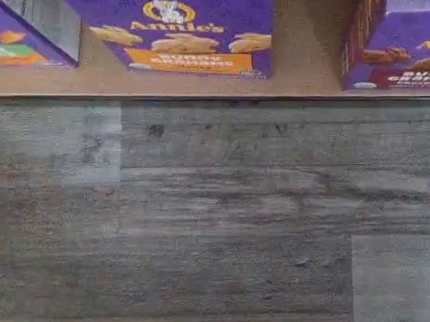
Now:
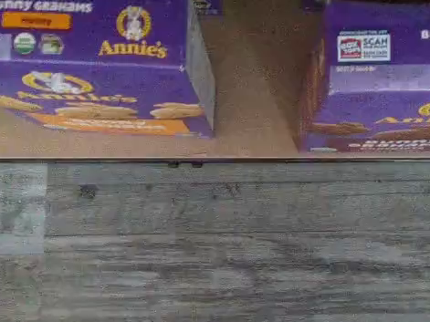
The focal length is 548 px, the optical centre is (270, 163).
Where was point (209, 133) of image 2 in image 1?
[267, 72]
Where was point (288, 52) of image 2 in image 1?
[333, 4]
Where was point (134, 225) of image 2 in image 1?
[196, 159]
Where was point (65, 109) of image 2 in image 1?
[160, 41]
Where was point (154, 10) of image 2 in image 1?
out of view
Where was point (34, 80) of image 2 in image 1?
[152, 9]
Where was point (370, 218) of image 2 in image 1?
[400, 153]
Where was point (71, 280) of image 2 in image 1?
[144, 204]
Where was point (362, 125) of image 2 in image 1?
[405, 51]
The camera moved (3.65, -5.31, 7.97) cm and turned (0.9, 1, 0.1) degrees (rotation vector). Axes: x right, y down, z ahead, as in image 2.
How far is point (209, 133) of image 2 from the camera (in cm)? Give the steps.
In image 1: (267, 72)
Lens distortion: small
Without the rotation = (267, 72) rotated by (-0.9, -1, -0.1) degrees = (257, 81)
Disparity in y = 81 − 133 = -52 px
Pixels from centre = 81 − 163 = -82 px
Depth = (focal length × move down − pixels from centre × move ahead) ÷ disparity = (548 × (-5.31) − (-82) × 7.97) ÷ (-52) = (-2909.88 − (-653.54)) ÷ (-52) = -2256.34 ÷ (-52) = 43.4 cm
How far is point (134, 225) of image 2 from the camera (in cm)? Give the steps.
In image 1: (196, 159)
Lens distortion: small
Without the rotation = (196, 159) rotated by (-0.9, -1, -0.1) degrees = (186, 168)
Disparity in y = 168 − 225 = -57 px
Pixels from centre = 168 − 163 = 5 px
Depth = (focal length × move down − pixels from centre × move ahead) ÷ disparity = (548 × (-5.31) − 5 × 7.97) ÷ (-57) = (-2909.88 − 39.85) ÷ (-57) = -2949.73 ÷ (-57) = 51.7 cm
